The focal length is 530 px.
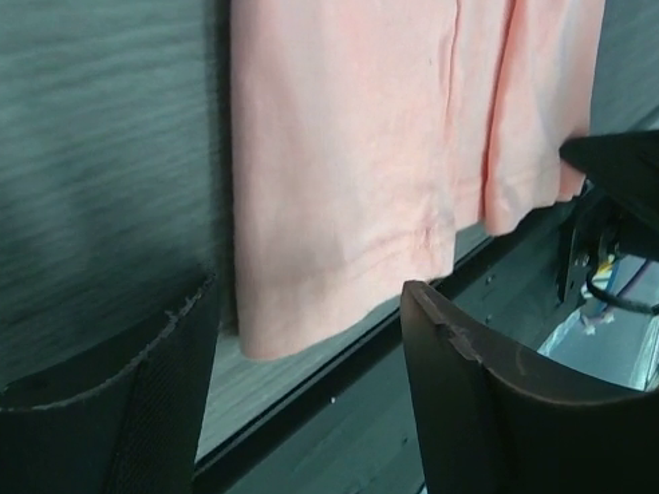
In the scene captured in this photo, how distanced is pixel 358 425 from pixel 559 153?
18.2cm

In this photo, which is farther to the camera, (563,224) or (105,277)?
(563,224)

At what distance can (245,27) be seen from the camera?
0.130 m

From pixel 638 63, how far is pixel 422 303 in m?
0.356

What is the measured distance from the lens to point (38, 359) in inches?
4.71

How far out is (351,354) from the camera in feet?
0.711

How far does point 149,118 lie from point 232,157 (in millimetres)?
27

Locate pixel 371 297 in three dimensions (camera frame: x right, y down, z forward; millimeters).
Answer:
(16, 19, 199)

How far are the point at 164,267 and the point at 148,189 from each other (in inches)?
0.85

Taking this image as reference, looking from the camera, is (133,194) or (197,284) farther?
(197,284)

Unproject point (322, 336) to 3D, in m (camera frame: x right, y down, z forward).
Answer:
(-0.003, 0.030, 0.181)

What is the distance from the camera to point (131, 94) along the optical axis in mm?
117

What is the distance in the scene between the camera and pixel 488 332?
0.103 m

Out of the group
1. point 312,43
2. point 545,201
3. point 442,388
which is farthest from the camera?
point 545,201

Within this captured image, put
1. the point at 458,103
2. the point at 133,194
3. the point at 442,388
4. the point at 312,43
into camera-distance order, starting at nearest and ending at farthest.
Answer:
the point at 442,388 → the point at 133,194 → the point at 312,43 → the point at 458,103

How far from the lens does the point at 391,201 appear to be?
0.194 meters

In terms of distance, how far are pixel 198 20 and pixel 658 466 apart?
122 millimetres

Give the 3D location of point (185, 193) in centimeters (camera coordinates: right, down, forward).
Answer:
(-3.7, -1.4, 13.5)

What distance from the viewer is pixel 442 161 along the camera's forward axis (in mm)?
211

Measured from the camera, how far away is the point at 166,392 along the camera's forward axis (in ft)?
0.321

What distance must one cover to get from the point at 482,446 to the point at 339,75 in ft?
0.371

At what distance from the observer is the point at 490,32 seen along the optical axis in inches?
8.35

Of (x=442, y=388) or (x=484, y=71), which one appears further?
(x=484, y=71)
